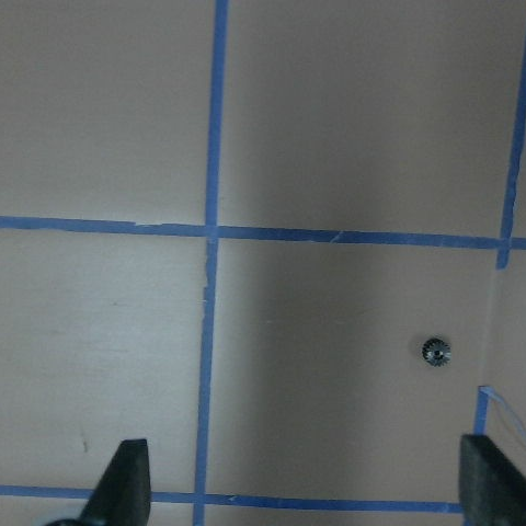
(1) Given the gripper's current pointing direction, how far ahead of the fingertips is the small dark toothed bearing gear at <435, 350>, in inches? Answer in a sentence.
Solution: The fingertips would come level with the small dark toothed bearing gear at <435, 350> after a forward move of 9.3in.
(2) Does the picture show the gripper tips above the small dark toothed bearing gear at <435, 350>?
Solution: No.
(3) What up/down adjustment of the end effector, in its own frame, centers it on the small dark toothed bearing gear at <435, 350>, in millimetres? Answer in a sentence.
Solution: The TCP, moving up or down in the tool frame to center on the small dark toothed bearing gear at <435, 350>, needs to go 35mm down.
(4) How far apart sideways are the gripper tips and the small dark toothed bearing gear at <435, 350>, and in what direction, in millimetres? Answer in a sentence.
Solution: The horizontal offset in the image from the tool tip to the small dark toothed bearing gear at <435, 350> is 124mm right.
